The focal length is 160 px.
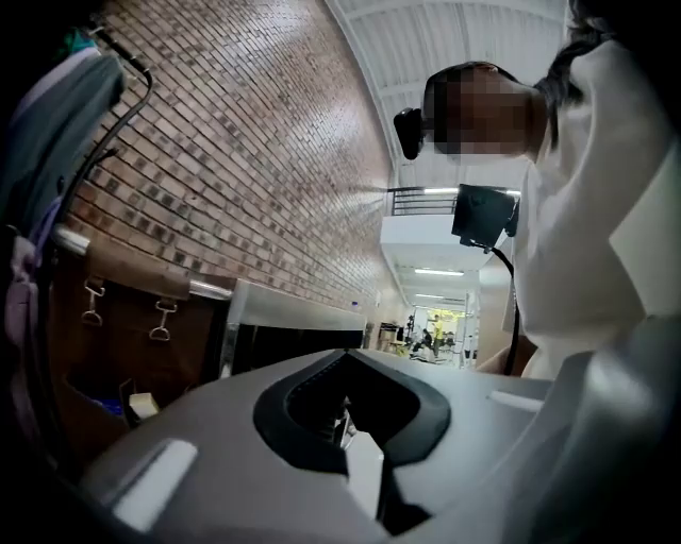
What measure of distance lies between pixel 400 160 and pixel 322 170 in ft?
8.60

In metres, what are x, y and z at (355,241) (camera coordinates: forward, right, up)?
(1.759, 0.144, 0.340)

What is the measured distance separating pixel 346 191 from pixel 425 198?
1904 millimetres

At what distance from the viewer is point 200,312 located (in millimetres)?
210

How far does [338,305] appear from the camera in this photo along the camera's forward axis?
1577 millimetres

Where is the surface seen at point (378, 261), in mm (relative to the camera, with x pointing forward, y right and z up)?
(2490, 556, 163)

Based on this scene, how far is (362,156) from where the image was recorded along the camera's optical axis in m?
1.74

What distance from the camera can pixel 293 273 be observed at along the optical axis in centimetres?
102.0

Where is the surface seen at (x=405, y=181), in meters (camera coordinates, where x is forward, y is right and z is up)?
(3.225, 1.427, 2.072)

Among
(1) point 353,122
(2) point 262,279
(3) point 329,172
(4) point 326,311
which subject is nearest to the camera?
(4) point 326,311

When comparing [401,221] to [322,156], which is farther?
[401,221]

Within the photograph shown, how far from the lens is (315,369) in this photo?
7.6cm

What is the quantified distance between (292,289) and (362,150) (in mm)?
1891

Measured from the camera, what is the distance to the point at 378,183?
2.27 metres

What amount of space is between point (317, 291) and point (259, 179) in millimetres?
874

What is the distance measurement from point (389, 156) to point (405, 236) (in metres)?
1.93

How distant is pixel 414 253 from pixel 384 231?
577 mm

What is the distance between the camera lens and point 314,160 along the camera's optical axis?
106.1cm

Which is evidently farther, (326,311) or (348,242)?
(348,242)

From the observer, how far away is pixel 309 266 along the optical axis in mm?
1143

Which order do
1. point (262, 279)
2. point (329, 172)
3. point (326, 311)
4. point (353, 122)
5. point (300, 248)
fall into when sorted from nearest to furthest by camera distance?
point (326, 311), point (262, 279), point (300, 248), point (329, 172), point (353, 122)

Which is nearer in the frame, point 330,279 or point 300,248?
point 300,248

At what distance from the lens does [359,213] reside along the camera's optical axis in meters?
1.77
